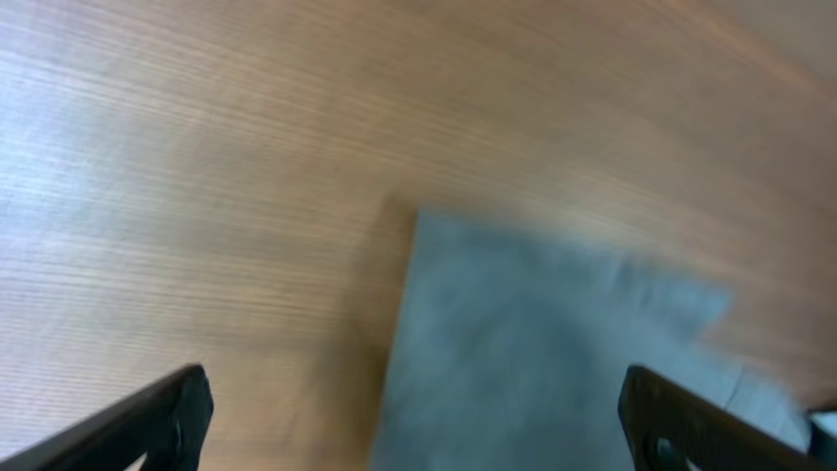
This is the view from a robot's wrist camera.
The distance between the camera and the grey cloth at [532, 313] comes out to twenty-six centimetres.
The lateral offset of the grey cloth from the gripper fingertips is seven centimetres to the right.
